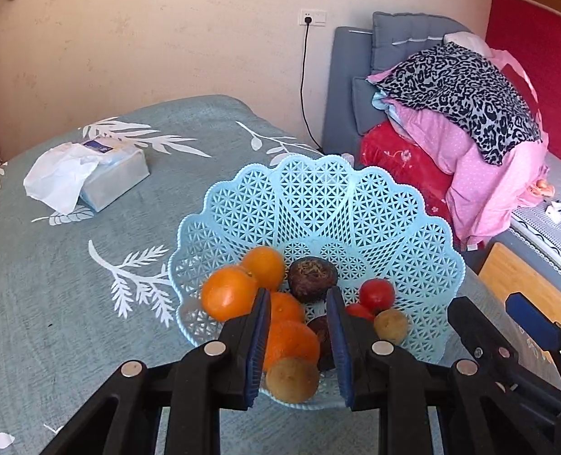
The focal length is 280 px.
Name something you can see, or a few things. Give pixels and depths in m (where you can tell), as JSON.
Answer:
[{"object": "teal tablecloth", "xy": [52, 279]}, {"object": "brown fruit", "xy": [292, 379], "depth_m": 0.120}, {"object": "pale blue lattice basket", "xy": [324, 206], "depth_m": 0.269}]

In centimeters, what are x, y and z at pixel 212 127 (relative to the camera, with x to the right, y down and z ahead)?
(-11.4, -16.5, 43.5)

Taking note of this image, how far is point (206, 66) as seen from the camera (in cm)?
103.9

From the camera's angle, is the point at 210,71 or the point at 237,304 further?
the point at 210,71

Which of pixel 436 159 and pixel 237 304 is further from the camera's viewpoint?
pixel 436 159

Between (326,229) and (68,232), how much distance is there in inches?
11.47

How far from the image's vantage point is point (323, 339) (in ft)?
0.561

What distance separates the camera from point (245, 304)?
174mm

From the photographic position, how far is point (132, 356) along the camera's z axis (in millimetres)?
178

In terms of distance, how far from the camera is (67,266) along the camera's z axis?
0.227 m

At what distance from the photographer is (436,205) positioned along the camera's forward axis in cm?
114.3

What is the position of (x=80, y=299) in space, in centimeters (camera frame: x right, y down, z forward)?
(-18.7, 6.7, 20.5)

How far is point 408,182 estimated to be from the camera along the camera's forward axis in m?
1.244

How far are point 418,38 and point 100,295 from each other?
1841 mm

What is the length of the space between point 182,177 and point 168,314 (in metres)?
0.189

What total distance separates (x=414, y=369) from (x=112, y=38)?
121.3cm

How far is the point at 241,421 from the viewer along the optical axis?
0.153 m

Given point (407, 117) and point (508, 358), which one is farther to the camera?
point (407, 117)
